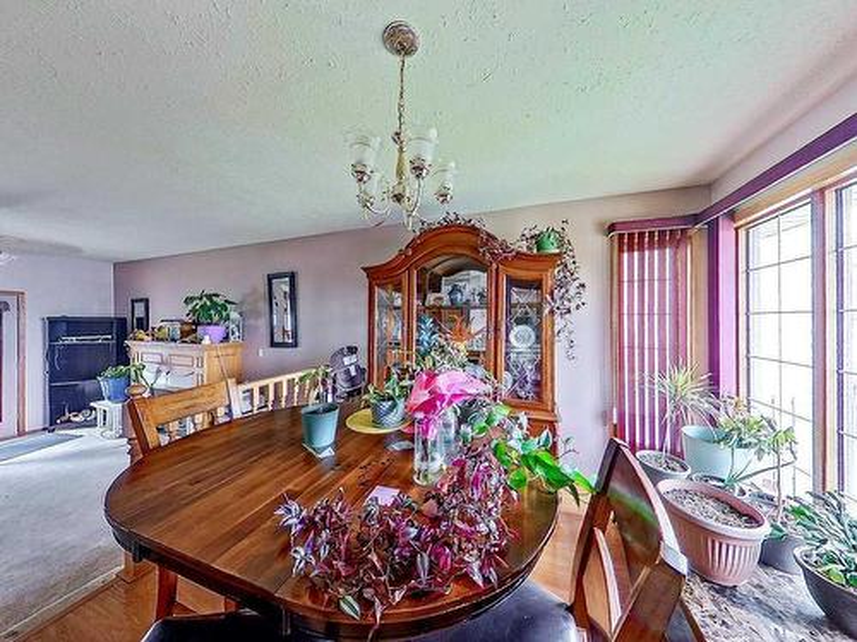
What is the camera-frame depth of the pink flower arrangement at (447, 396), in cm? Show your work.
Edges: (412, 431), (479, 378)
True size across the view ≈ 21.0 cm
Size in the image = √((479 - 412)² + (431 - 378)²) = 85 px
Focal length ≈ 360 px
Distance = focal length × true size / size in the image = 360 × 21.0 / 85 = 88.9 cm
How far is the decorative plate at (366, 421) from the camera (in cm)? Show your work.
Edges: (345, 419), (402, 426)
True size across the view ≈ 23.6 cm
Size in the image = √((402 - 345)² + (426 - 419)²) = 57 px
Distance = focal length × true size / size in the image = 360 × 23.6 / 57 = 149.1 cm
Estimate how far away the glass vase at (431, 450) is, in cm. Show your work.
Edges: (419, 425), (419, 485)
True size across the view ≈ 17.2 cm
Size in the image = 485 - 425 = 60 px
Distance = focal length × true size / size in the image = 360 × 17.2 / 60 = 103.2 cm
